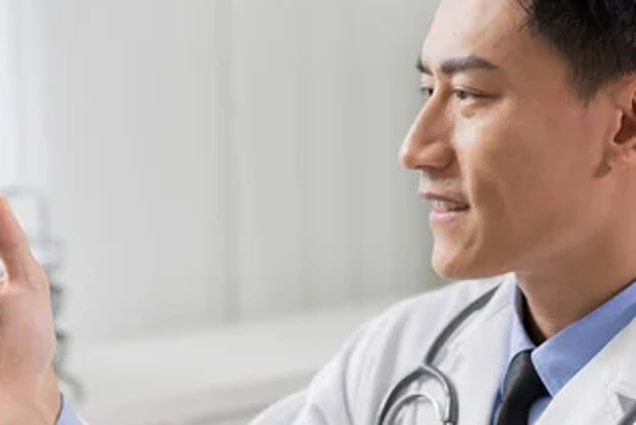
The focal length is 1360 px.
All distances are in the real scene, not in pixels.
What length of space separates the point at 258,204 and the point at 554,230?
1279mm

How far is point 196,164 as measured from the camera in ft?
7.56

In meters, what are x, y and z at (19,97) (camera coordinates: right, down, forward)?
(-0.46, -0.18, 2.12)

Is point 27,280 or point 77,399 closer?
point 27,280

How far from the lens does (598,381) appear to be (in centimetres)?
111

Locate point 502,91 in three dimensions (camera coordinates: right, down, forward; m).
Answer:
(0.15, -0.10, 1.12)

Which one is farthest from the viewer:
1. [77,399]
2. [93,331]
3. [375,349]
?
[93,331]

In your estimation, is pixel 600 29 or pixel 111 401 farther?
pixel 111 401

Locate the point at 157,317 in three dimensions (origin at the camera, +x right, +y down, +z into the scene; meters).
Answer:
(-0.27, 0.18, 2.31)

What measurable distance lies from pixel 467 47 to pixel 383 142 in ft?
4.42

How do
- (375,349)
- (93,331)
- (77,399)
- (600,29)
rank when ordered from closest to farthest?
(600,29) < (375,349) < (77,399) < (93,331)

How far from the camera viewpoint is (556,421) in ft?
3.66

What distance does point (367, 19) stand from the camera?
2.44m

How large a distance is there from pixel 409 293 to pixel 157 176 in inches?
22.5

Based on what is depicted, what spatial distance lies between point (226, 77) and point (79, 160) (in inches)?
11.7

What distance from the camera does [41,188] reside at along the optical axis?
7.07ft

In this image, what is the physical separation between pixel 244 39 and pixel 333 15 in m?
0.18

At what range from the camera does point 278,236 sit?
240cm

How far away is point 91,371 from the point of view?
2034 millimetres

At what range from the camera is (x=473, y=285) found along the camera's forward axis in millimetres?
1419

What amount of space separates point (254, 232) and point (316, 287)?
172mm

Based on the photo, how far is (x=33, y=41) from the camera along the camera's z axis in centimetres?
212
